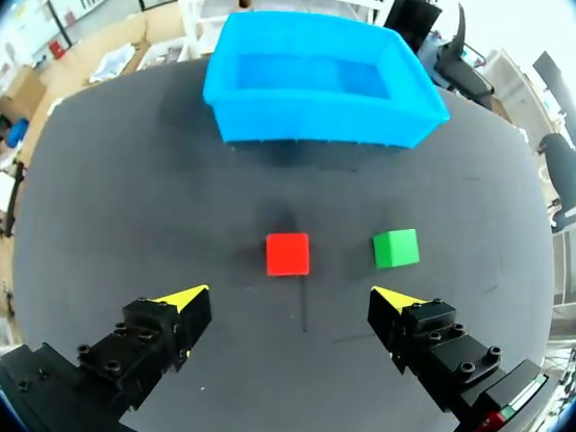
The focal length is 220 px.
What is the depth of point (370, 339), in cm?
16.8
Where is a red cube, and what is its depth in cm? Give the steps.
Pixel: (288, 254)
Edge pixels: (287, 233), (287, 276)
Size in the image = 276 − 233 = 43 px
Actual size ≈ 3.1 cm
Distance from the camera = focal length × actual size / size in the image = 220 × 3.1 / 43 = 15.9 cm
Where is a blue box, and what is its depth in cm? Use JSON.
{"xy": [317, 126], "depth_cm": 19.3}
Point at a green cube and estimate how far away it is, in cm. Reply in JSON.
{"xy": [396, 249], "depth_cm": 16.6}
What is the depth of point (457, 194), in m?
0.224
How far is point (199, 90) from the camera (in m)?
0.228
